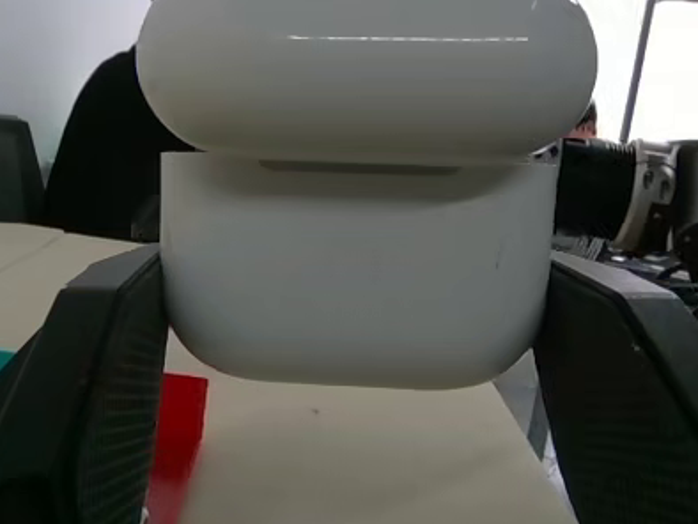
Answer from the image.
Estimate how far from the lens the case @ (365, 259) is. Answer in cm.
8.8 cm
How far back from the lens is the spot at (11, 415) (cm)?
6.2 cm
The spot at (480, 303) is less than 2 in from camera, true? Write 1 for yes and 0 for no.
0
